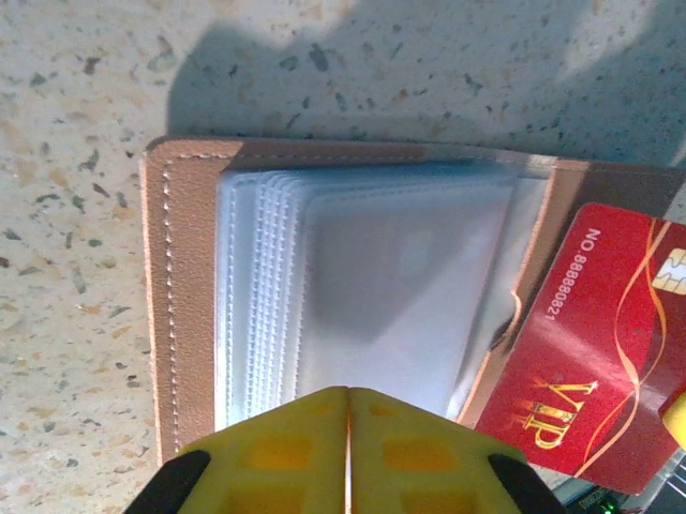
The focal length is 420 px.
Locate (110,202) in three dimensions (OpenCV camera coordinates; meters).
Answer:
(-0.039, -0.009, 0.070)

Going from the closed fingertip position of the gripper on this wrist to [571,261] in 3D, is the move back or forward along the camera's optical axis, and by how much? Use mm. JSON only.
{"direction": "forward", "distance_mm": 24}

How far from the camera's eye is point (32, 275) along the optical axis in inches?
2.72

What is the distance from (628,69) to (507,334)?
3.48 inches

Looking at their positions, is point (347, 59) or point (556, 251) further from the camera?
point (556, 251)

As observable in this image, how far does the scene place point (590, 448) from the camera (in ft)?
0.420

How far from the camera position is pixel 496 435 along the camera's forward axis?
0.443ft

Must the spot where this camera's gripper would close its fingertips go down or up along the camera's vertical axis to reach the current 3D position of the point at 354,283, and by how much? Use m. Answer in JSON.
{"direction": "up", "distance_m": 0.029}

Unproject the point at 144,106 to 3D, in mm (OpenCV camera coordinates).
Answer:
(-32, -24, 66)

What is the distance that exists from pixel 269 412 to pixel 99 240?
4.3cm

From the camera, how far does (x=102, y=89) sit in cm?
6.2

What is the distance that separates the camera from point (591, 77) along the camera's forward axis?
0.383 feet

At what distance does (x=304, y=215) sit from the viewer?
76 mm

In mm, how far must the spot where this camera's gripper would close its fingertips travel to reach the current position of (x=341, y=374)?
8

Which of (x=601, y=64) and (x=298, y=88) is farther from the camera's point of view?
(x=601, y=64)

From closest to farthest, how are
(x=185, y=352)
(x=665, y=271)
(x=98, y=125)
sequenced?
(x=98, y=125) < (x=185, y=352) < (x=665, y=271)

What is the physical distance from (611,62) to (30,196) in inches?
5.68

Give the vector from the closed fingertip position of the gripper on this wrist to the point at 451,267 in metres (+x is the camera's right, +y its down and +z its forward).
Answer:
(0.024, -0.032, 0.005)

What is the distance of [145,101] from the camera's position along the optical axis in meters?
0.066

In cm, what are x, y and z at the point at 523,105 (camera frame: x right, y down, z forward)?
(4.7, -4.0, 10.9)

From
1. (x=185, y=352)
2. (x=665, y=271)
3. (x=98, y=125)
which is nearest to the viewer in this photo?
(x=98, y=125)

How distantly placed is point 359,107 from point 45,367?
7.9 cm

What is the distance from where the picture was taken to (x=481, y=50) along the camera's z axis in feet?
0.308

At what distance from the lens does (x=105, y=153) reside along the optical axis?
6.6 centimetres

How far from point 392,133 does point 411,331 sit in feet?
0.153

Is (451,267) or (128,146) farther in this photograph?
(451,267)

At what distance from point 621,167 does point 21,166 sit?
14.9 centimetres
